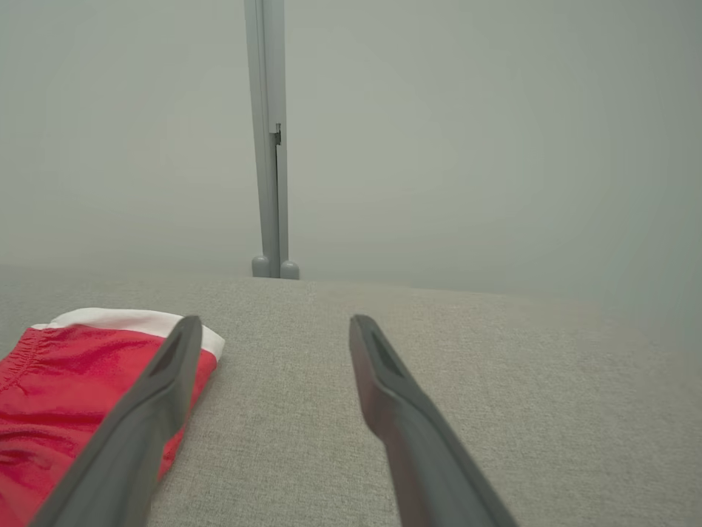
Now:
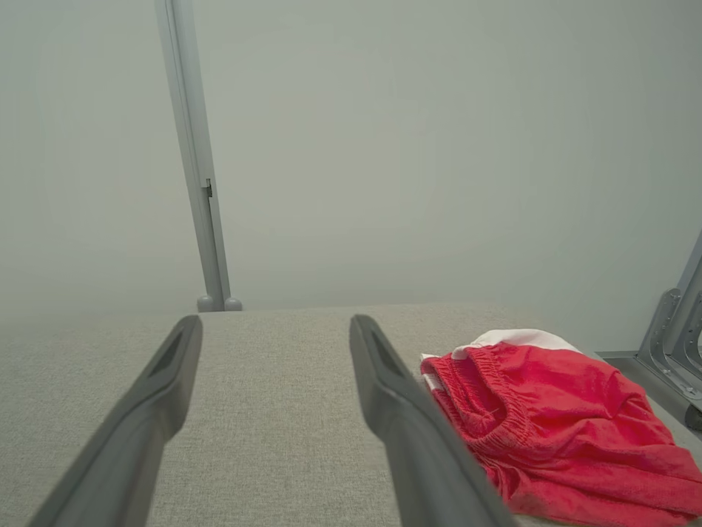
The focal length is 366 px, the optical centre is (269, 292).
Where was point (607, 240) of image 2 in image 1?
out of view
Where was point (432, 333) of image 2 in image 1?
[546, 337]
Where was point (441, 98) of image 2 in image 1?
[583, 36]
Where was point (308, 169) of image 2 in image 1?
[398, 117]
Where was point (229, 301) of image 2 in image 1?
[286, 265]
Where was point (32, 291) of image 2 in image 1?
[87, 234]
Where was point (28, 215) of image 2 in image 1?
[85, 153]
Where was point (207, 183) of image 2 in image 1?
[276, 128]
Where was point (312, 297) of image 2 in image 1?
[380, 269]
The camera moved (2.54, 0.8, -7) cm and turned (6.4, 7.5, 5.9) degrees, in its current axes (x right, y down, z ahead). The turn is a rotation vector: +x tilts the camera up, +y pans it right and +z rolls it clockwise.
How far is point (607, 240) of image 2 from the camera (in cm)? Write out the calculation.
Match in image 1: out of view, so can't triangulate
Depth by eye ≈ 71.4 cm
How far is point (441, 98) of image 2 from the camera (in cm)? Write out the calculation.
Match in image 1: (583, 36)
Lens distortion: too large to triangulate
Depth by eye ≈ 62.6 cm
